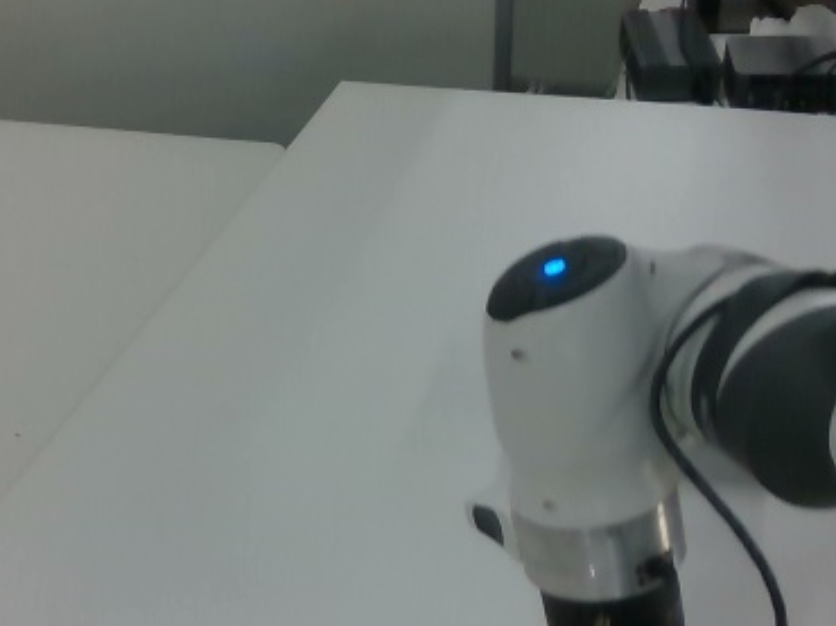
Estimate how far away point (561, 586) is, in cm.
72.6
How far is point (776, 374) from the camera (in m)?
0.616
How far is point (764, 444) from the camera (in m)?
0.627
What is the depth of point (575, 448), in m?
0.677
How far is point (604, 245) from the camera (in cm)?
67.1
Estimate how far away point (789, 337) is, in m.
0.624
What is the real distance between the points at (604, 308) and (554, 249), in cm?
5.3
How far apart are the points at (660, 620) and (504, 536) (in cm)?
9.5
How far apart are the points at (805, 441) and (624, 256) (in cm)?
12.2
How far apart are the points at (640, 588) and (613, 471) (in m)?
0.072
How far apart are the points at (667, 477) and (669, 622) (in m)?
0.088
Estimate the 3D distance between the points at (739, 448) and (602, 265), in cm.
10.8
